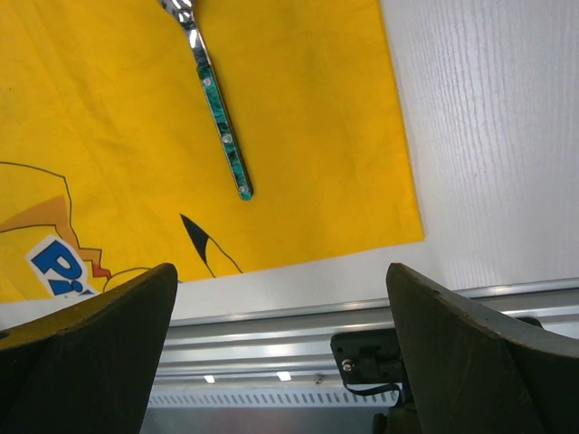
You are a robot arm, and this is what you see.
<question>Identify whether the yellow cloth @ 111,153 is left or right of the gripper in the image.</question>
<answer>Left</answer>
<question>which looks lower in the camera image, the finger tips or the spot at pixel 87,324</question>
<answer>The spot at pixel 87,324</answer>
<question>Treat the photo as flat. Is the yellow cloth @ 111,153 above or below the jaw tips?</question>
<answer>Above</answer>
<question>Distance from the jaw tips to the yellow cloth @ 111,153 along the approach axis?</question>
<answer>About 0.180 m</answer>
